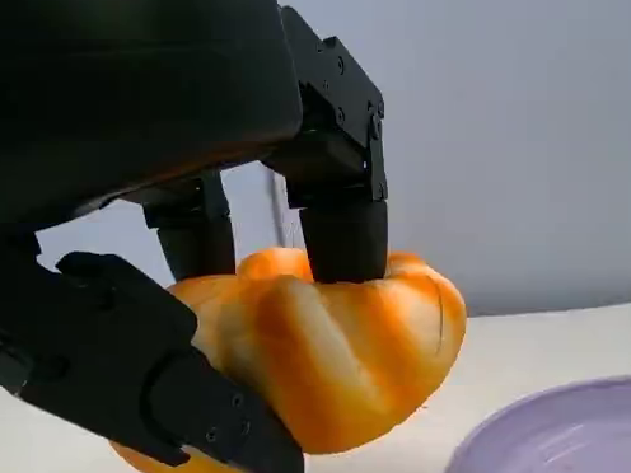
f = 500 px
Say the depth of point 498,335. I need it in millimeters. approx. 359 millimeters
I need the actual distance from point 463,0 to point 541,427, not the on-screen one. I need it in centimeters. approx. 31.3 centimeters
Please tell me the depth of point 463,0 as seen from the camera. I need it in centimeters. approx. 38.1 centimeters
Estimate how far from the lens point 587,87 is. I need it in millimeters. approx. 378 millimeters
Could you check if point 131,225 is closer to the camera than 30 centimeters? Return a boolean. false
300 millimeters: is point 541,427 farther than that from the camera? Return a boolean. false
